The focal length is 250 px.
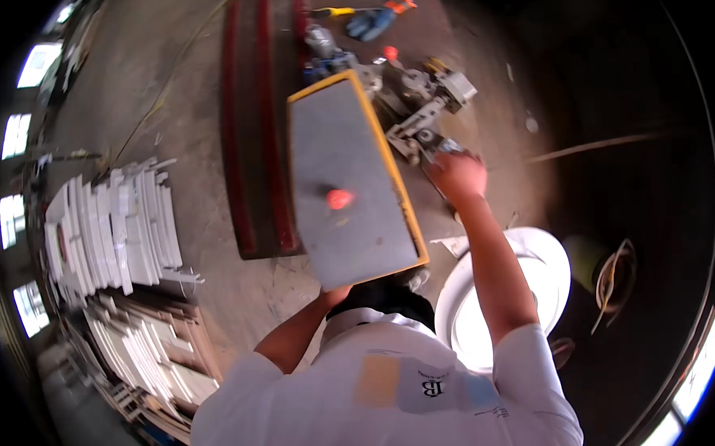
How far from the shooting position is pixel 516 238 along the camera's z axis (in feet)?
1.882

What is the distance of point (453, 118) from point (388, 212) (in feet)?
1.244

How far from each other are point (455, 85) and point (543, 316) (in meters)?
0.723

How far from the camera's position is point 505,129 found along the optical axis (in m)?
1.240

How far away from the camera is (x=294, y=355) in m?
0.461

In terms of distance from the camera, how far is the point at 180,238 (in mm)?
1627

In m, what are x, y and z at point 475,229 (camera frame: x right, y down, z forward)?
(0.202, 0.010, 0.390)

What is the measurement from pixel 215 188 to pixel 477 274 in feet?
5.458

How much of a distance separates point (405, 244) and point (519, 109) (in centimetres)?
145.6

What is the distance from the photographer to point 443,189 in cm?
44.3

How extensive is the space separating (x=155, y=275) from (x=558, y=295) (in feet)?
6.464

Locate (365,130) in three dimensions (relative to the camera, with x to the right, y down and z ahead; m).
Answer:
(0.010, -0.125, 0.318)

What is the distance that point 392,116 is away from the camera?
0.536 meters

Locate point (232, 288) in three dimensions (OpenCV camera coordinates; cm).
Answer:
(-91.0, 46.8, 158.8)

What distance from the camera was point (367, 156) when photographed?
324 millimetres

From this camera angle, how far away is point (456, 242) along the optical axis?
0.610 m

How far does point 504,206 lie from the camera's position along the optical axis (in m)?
1.335

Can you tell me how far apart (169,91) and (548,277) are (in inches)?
104.72
